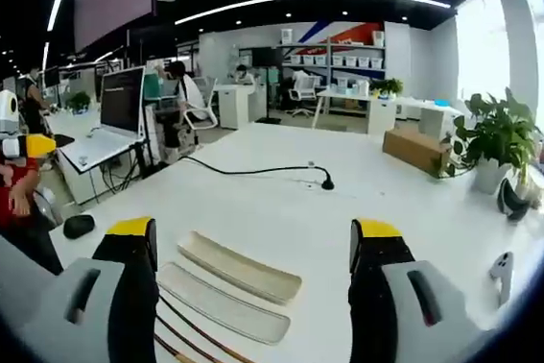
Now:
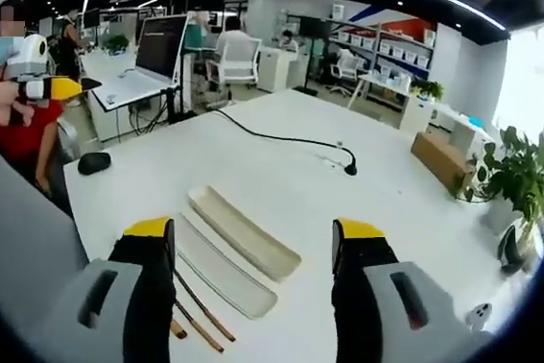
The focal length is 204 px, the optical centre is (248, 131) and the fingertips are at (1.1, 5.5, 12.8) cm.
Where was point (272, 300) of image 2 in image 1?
[284, 323]
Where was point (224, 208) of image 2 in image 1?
[214, 250]
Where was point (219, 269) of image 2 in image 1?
[225, 307]
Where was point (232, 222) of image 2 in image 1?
[225, 261]
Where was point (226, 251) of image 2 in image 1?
[227, 288]
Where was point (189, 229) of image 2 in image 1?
[186, 276]
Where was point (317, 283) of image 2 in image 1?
[325, 297]
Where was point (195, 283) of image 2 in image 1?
[206, 325]
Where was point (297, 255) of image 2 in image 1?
[297, 277]
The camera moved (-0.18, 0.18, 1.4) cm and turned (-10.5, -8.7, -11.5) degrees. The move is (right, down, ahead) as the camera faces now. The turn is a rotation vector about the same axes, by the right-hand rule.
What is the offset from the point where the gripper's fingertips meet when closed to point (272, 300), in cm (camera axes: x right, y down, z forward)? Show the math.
Same point in image 1: (284, 323)
Lens distortion: too large to triangulate
Depth ≈ 21.6 cm
Right of the camera ≈ 3.3 cm
Down from the camera ≈ 24.2 cm
From the fingertips = (right, down, depth) − fingertips = (3.3, 24.2, 21.6) − (1.1, 5.5, 12.8) = (2.2, 18.7, 8.8) cm
Would closing now pinch that exact spot? no
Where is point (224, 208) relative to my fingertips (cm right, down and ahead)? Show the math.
Same point in image 1: (214, 250)
Lens distortion: too large to triangulate
Depth ≈ 36.3 cm
Right of the camera ≈ -4.7 cm
Down from the camera ≈ 14.6 cm
From the fingertips = (right, down, depth) − fingertips = (-4.7, 14.6, 36.3) − (1.1, 5.5, 12.8) = (-5.8, 9.1, 23.5) cm
Would closing now pinch that exact spot? no
